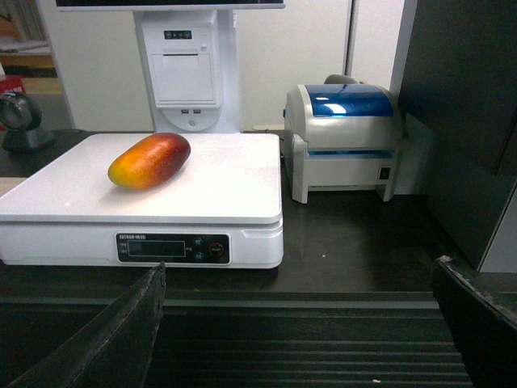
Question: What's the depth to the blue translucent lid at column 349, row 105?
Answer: about 500 mm

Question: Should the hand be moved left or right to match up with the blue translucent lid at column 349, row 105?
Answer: right

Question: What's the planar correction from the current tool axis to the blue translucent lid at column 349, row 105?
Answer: right 112 mm / down 54 mm

